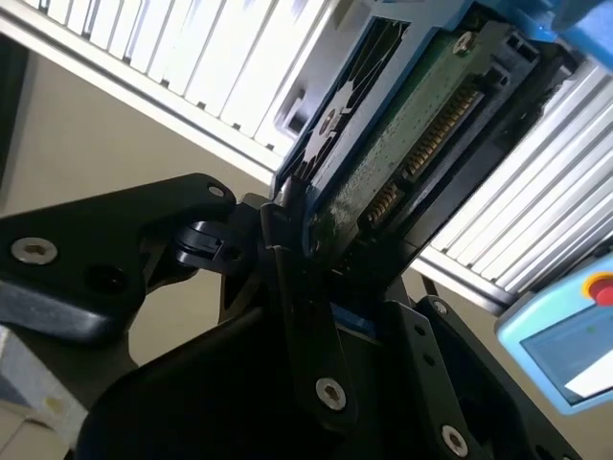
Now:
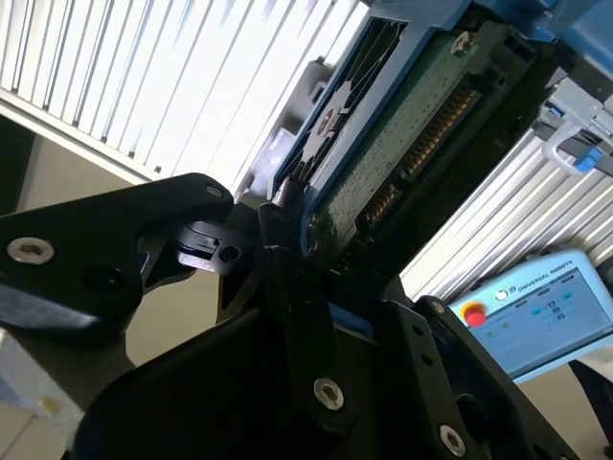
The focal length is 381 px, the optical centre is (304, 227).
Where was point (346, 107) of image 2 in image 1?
moved
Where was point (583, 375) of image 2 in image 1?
out of view
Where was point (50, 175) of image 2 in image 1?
[34, 153]
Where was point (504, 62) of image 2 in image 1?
moved
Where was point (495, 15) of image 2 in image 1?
on the gripper
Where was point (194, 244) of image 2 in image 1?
moved
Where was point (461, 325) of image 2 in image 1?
on the gripper
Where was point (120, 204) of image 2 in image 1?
on the gripper
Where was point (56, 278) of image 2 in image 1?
on the gripper
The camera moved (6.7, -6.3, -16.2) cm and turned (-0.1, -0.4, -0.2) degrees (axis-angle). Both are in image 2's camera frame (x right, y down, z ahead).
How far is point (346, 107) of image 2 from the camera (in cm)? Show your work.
Same point in image 1: it moved, so can't triangulate
Estimated depth ≈ 14.3 cm
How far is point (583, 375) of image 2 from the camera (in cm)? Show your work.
Same point in image 1: out of view, so can't triangulate
Estimated depth ≈ 90.1 cm
